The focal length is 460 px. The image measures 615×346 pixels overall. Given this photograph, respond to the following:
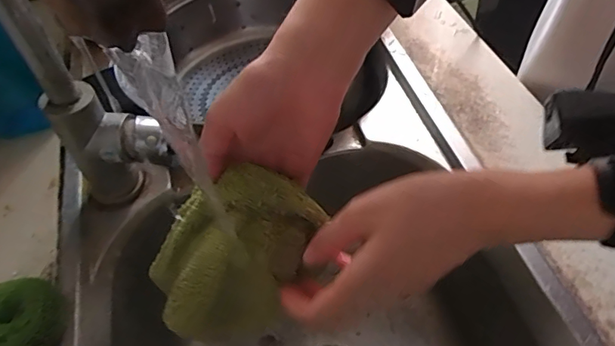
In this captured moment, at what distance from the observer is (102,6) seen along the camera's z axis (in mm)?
154

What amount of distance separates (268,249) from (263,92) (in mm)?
104

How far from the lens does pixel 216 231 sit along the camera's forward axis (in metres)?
0.31

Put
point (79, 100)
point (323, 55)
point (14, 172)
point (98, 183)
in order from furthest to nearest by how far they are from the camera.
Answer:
1. point (14, 172)
2. point (98, 183)
3. point (79, 100)
4. point (323, 55)

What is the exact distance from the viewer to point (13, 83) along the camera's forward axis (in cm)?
49.0

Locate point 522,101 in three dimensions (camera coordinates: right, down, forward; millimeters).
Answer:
(234, -77, 502)

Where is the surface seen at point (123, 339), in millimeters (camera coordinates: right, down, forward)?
(-162, 147, 403)

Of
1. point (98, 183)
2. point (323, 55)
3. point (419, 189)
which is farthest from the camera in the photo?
point (98, 183)

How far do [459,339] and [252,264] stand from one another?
0.28 meters

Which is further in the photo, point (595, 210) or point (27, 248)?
point (27, 248)

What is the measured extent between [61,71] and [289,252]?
0.734ft

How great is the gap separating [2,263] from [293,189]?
0.939 ft

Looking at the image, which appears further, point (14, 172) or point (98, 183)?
point (14, 172)

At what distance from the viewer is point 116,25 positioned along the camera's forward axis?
15.9cm

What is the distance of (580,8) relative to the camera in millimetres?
438

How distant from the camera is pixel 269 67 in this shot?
0.30m

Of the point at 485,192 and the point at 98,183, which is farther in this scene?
the point at 98,183

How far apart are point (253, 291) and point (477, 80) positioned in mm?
367

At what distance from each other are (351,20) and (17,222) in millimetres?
365

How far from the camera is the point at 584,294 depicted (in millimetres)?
356

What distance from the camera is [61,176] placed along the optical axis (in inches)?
18.89

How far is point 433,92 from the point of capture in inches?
20.45

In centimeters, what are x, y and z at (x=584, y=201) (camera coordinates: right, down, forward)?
(13.4, 1.4, 21.9)
